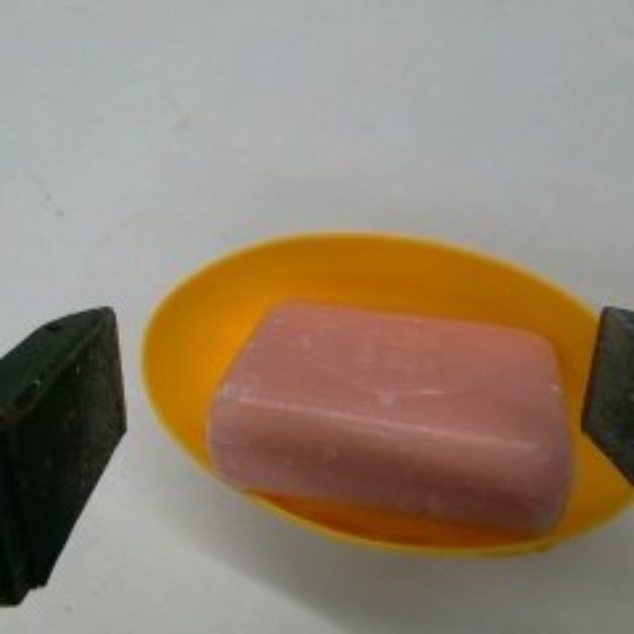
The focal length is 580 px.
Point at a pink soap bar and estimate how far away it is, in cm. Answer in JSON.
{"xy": [387, 410], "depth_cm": 11.8}
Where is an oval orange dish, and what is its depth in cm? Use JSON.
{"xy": [373, 270], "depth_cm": 15.9}
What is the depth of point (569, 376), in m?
0.141
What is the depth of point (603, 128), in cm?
21.4
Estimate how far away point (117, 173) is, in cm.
26.8
